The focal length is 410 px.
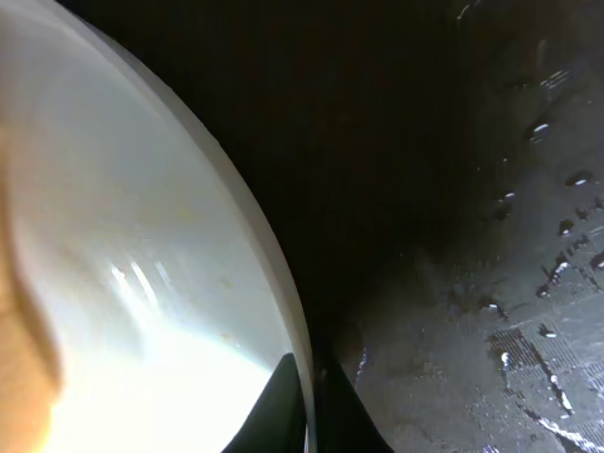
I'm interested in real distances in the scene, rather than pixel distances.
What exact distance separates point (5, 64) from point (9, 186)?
0.119 ft

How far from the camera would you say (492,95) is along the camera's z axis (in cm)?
6.9

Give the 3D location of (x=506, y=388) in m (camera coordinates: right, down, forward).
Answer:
(0.045, 0.035, 0.088)

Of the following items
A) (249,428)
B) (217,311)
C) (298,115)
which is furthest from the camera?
(217,311)

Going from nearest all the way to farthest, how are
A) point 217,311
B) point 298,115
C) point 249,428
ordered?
point 249,428, point 298,115, point 217,311

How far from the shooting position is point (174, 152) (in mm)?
95

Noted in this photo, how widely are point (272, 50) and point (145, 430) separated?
126 mm

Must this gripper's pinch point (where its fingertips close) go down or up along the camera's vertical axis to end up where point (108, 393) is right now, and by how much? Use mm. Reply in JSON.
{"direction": "down", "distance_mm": 21}

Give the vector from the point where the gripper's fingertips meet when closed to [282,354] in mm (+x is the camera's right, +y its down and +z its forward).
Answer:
(-7, -2, 9)

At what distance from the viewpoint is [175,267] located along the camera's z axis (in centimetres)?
10.8

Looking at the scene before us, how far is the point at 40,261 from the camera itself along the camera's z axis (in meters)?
0.128

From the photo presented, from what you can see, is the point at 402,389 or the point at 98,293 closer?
the point at 402,389

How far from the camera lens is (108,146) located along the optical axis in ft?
0.337

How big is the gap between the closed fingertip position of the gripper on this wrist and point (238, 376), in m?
0.028

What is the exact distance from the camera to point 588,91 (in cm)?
6.4

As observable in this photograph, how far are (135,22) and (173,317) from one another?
7.5cm

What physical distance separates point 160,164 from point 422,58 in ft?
0.206

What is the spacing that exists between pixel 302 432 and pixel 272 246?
0.040 metres

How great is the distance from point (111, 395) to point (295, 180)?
103 millimetres

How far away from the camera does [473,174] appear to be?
75 millimetres

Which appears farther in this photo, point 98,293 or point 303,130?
point 98,293

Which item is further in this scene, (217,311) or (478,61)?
(217,311)

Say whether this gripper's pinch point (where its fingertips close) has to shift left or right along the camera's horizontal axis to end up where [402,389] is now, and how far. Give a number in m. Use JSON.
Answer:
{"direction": "right", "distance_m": 0.022}

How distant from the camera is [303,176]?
8.7 cm

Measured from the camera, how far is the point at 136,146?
0.325 feet

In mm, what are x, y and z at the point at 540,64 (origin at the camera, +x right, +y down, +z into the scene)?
(39, -26, 65)

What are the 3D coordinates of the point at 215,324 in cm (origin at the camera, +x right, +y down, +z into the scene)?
(-2.3, 2.6, 11.0)
